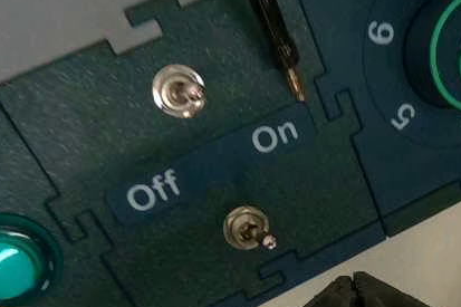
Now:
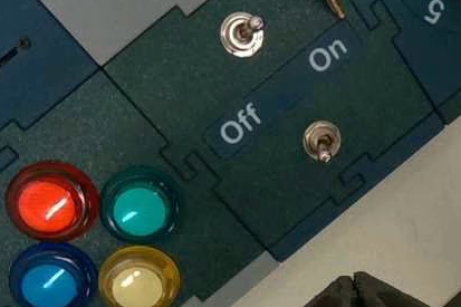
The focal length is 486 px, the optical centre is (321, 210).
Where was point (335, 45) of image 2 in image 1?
[286, 127]
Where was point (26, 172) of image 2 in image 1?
out of view
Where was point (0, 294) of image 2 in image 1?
out of view
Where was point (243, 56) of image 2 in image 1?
[176, 116]
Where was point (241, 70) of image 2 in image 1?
[169, 131]
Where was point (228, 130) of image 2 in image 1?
[137, 194]
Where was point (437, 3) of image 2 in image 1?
[407, 109]
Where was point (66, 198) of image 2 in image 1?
out of view
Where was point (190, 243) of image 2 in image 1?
out of view
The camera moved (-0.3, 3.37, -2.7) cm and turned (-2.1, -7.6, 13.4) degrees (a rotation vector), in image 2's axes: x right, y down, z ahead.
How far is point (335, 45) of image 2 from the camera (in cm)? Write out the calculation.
Match in image 1: (286, 127)
Lens distortion: small
Without the rotation = (286, 127) rotated by (2.1, 7.6, -13.4) degrees = (330, 112)
Parallax in y = 112 - 45 = 67 px
Pixels from centre = 112 - 210 = -98 px
Depth = (focal length · move down - pixels from centre · move ahead) / parallax = (486 · 3.37 - (-98) · (-2.7)) / 67 = (1637.82 - 264.6) / 67 = 1373.22 / 67 = 20.5 cm
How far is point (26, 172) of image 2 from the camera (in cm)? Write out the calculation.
Match in image 1: out of view, so can't triangulate
Depth by eye ≈ 18.4 cm
